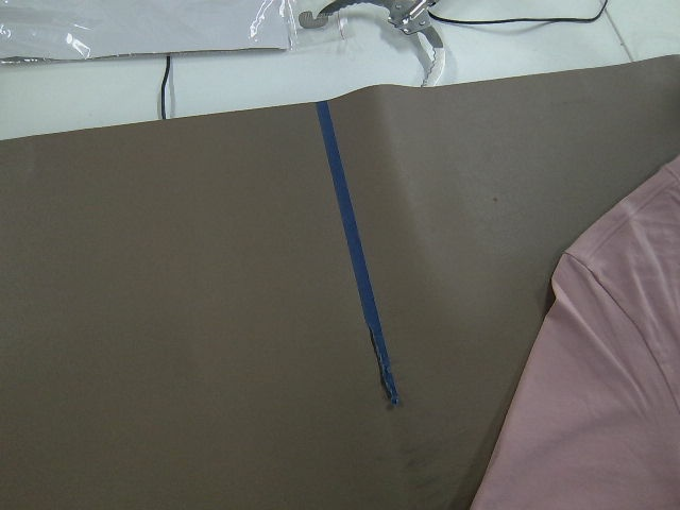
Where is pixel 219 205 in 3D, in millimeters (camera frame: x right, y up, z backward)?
(-92, 40, -378)

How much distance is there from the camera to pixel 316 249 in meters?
0.371

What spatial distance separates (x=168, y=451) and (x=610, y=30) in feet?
2.229

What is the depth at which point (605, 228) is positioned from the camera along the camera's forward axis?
1.287 ft

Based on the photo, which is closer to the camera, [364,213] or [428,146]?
[364,213]

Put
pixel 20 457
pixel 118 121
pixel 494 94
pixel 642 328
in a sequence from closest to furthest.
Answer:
1. pixel 20 457
2. pixel 642 328
3. pixel 494 94
4. pixel 118 121

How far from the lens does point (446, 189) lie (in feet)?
1.301

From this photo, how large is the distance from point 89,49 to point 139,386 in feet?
1.325

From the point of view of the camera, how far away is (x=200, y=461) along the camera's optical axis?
12.29 inches

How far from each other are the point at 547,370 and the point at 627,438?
67 millimetres

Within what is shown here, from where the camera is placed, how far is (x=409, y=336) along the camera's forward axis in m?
0.351

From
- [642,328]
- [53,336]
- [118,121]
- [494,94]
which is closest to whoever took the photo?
[53,336]

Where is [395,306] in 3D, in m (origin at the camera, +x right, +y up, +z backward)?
(0.040, -0.035, -0.359)

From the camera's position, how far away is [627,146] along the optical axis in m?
0.424

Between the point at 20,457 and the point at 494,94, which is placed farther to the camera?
the point at 494,94

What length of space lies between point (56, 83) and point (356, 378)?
17.79 inches

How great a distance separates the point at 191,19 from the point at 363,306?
41.7cm

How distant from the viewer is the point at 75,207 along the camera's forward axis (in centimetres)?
36.9

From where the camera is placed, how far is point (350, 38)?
1.901 feet

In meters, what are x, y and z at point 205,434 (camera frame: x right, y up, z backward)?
(-0.087, -0.114, -0.318)

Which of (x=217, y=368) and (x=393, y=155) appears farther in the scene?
(x=393, y=155)

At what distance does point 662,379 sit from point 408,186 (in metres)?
0.231

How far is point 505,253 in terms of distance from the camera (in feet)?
1.247
